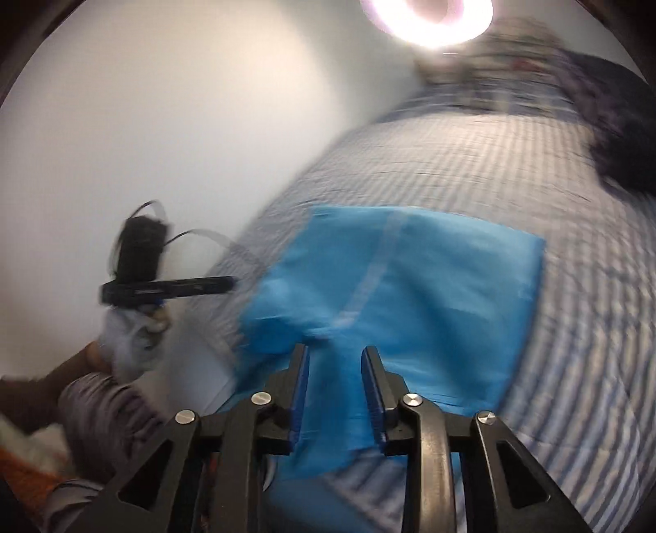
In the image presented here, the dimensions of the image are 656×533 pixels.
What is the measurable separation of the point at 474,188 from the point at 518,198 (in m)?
0.073

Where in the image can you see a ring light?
(425,16)

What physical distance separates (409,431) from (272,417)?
0.044 m

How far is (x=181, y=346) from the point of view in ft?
1.409

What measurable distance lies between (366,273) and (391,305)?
0.177 feet

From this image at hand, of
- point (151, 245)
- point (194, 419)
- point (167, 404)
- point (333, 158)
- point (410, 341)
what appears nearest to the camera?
point (194, 419)

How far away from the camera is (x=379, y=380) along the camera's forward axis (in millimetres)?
86

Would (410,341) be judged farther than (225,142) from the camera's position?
No

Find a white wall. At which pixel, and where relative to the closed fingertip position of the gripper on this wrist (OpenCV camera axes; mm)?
[143,122], offset (-419, -394, 229)

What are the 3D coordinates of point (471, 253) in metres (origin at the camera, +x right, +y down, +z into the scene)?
(0.129, -0.025, 0.201)

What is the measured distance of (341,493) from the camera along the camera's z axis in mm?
157

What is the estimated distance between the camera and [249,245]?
1.762 ft

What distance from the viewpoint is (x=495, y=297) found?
167 millimetres

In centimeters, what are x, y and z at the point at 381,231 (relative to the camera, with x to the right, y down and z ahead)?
(6.1, -5.8, 28.4)

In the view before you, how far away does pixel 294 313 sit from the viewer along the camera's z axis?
0.275m

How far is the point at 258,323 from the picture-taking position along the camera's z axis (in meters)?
0.287

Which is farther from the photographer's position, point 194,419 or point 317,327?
point 317,327

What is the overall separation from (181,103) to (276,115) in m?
0.260

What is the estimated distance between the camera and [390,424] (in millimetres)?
68
